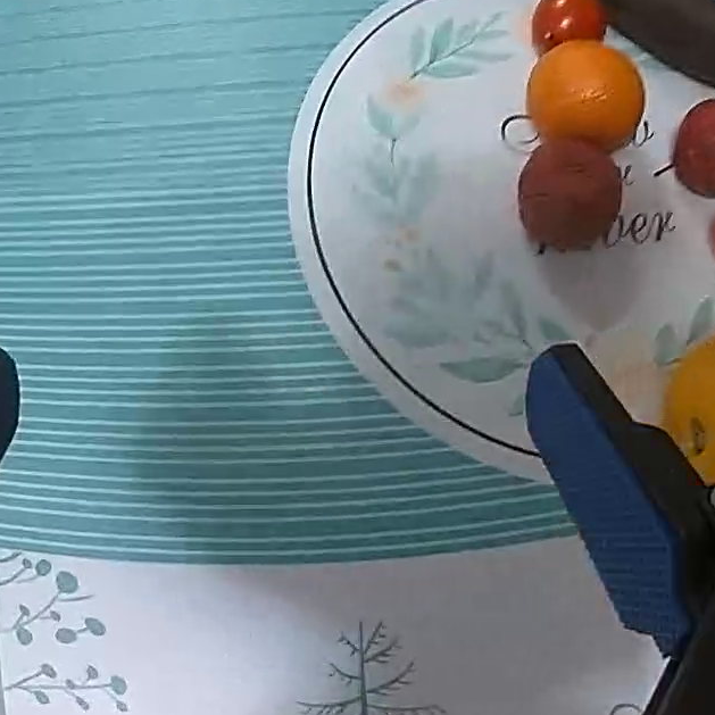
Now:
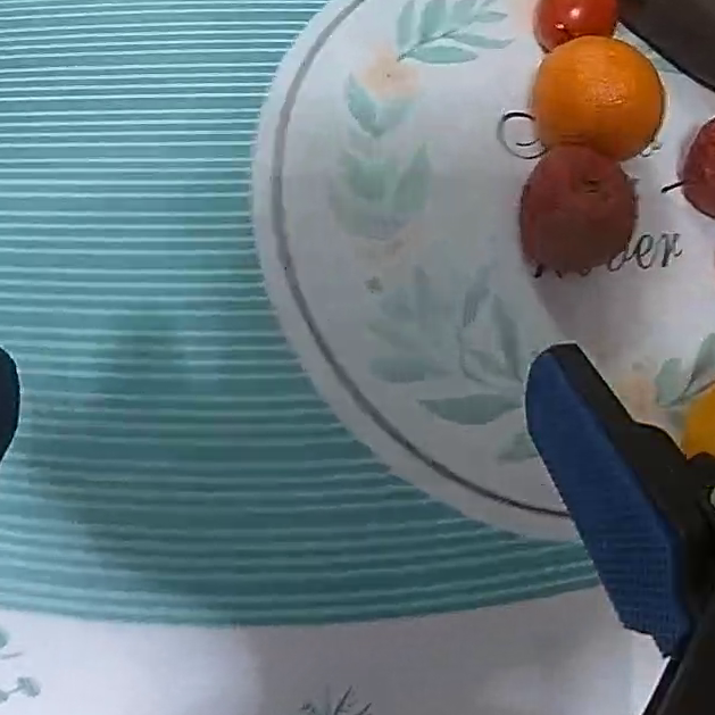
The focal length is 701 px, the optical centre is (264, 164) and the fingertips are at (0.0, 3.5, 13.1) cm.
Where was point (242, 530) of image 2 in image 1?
[283, 479]
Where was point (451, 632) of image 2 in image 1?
[473, 569]
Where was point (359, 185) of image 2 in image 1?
[379, 185]
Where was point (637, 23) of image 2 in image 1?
[626, 27]
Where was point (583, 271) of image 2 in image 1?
[583, 247]
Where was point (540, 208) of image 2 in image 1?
[533, 195]
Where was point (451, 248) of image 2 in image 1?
[461, 233]
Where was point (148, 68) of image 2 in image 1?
[193, 97]
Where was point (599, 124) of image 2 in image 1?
[581, 118]
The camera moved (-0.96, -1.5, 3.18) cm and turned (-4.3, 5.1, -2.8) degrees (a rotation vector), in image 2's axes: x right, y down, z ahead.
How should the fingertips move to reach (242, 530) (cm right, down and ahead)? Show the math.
Same point in image 1: (283, 479)
Lens distortion: too large to triangulate
Depth by eye ~ 15.0 cm
Right of the camera ~ -0.5 cm
Down from the camera ~ 8.7 cm
Offset = (right, down, depth) - fingertips = (-0.5, 8.7, 15.0) - (0.0, 3.5, 13.1) = (-0.5, 5.2, 1.9) cm
Is that point where the fingertips would close? no
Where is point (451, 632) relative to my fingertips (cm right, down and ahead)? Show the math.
Same point in image 1: (473, 569)
Lens distortion: too large to triangulate
Depth by eye ~ 13.7 cm
Right of the camera ~ 4.5 cm
Down from the camera ~ 11.3 cm
Offset = (right, down, depth) - fingertips = (4.5, 11.3, 13.7) - (0.0, 3.5, 13.1) = (4.5, 7.8, 0.6) cm
Is that point where the fingertips would close? no
